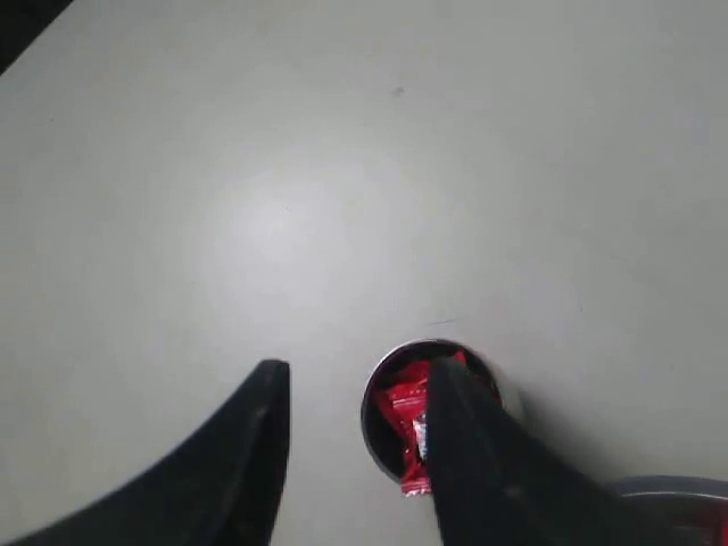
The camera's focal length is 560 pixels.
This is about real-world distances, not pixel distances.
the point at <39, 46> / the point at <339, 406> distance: 51.4 cm.
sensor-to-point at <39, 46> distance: 59.5 cm.
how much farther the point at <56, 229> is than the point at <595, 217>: 16.0 cm.
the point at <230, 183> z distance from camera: 43.7 cm.
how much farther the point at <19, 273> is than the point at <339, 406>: 14.0 cm.
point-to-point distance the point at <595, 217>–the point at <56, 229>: 43.2 cm.
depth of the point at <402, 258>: 36.4 cm.
